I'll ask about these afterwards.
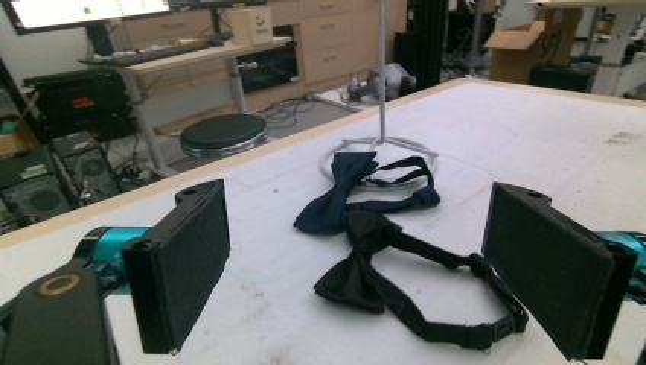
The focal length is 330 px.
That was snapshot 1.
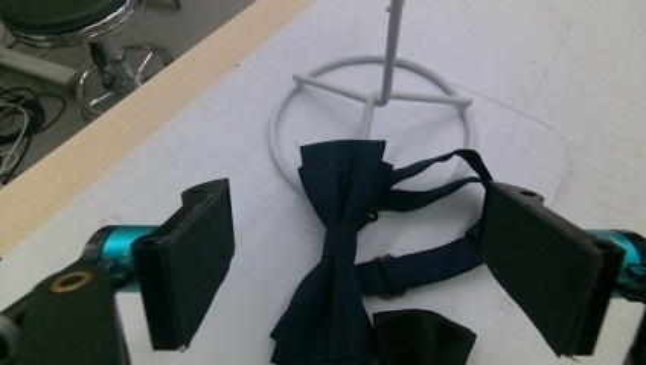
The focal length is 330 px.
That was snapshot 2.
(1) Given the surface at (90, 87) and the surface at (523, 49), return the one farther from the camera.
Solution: The surface at (90, 87).
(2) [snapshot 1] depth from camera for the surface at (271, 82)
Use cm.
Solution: 277.6 centimeters.
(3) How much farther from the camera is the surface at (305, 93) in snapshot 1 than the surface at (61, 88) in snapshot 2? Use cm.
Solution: 178.1 centimeters.
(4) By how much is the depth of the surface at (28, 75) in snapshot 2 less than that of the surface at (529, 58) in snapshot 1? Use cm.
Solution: 67.9 centimeters.
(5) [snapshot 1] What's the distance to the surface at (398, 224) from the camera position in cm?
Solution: 29.2 centimeters.
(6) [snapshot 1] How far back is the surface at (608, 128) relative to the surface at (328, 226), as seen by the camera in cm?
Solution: 14.5 centimeters.
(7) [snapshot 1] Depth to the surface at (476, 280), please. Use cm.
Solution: 23.0 centimeters.
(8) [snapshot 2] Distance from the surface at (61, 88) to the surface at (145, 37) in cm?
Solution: 37.2 centimeters.
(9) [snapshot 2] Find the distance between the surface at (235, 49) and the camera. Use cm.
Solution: 30.4 centimeters.
